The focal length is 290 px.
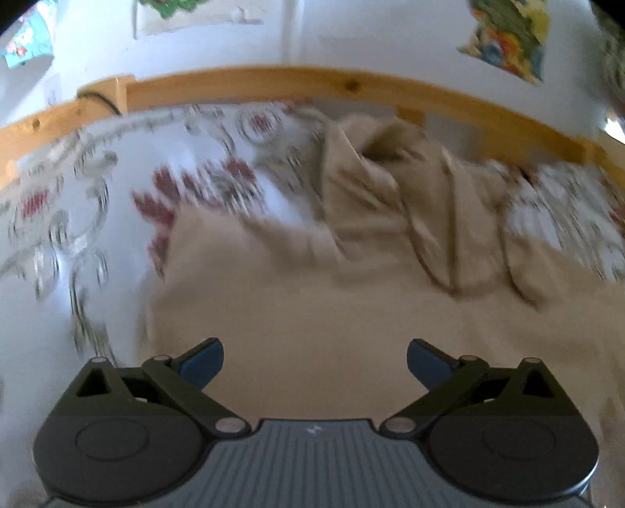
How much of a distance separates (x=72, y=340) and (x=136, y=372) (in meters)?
0.120

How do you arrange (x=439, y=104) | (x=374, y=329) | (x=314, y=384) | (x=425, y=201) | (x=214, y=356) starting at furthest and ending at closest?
(x=439, y=104) > (x=425, y=201) > (x=374, y=329) > (x=314, y=384) > (x=214, y=356)

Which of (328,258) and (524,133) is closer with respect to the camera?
(328,258)

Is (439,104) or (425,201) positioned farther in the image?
(439,104)

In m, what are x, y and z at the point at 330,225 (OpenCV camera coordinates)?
(0.015, -0.048, 0.294)

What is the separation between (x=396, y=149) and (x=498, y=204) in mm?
172

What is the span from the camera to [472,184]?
0.844ft

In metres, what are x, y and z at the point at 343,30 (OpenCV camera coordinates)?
(0.049, -0.417, 0.372)

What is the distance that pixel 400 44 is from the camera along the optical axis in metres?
0.385

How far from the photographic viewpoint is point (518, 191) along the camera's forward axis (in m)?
0.391

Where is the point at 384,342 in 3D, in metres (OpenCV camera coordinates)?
(0.053, 0.054, 0.215)

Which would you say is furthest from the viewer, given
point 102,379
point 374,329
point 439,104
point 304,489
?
point 439,104

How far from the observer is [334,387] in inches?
7.16

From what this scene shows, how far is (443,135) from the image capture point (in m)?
0.448

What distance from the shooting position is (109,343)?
0.518ft

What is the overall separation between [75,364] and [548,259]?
1.581ft

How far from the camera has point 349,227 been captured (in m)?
0.286

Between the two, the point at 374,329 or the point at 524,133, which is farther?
the point at 524,133

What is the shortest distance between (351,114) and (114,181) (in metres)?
0.370

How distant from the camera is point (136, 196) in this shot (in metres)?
0.211

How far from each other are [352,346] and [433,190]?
0.541 feet

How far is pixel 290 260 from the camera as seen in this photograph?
10.05 inches

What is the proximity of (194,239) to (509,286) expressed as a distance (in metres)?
0.318
